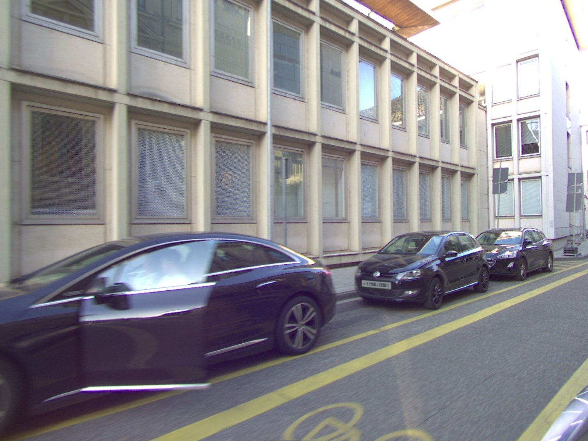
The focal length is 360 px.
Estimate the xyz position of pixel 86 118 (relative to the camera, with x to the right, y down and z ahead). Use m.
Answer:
(-4.30, -2.03, 7.51)

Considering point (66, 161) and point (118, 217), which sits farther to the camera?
point (66, 161)

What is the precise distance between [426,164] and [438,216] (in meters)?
2.34

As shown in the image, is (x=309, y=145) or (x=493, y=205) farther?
(x=493, y=205)

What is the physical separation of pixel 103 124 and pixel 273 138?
4575 mm

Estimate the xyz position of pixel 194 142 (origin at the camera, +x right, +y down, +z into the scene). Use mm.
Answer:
(-2479, -1861, 9037)

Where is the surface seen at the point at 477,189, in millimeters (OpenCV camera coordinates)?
(9582, -1564, 19054)

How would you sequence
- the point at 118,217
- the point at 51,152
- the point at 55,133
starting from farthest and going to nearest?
1. the point at 51,152
2. the point at 55,133
3. the point at 118,217

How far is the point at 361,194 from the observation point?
13421mm

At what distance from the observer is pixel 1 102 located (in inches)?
248

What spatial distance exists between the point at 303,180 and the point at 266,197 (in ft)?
5.95

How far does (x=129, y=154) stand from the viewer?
26.3ft

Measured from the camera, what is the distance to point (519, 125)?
66.3 ft

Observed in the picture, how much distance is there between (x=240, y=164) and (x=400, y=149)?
7.46 metres

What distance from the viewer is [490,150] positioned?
21.2 m

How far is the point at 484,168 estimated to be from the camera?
20785mm

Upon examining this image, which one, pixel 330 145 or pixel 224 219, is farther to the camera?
pixel 330 145

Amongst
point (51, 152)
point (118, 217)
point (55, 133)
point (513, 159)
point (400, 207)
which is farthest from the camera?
point (513, 159)

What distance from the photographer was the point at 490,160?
835 inches

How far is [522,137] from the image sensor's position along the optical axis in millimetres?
20292

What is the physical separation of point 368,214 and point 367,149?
2273 mm

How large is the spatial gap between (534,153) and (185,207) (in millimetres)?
19431

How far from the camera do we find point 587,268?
12162 mm
